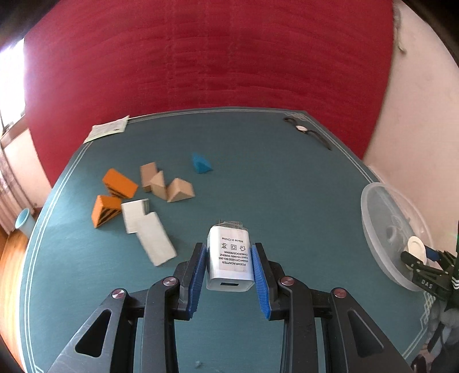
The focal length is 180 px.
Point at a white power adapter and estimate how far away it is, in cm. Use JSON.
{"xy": [230, 270], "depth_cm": 9.8}
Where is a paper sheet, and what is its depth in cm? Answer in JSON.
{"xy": [118, 126], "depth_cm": 42.3}
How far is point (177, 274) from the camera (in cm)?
8.4
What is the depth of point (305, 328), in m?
0.047
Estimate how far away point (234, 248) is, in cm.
10.9
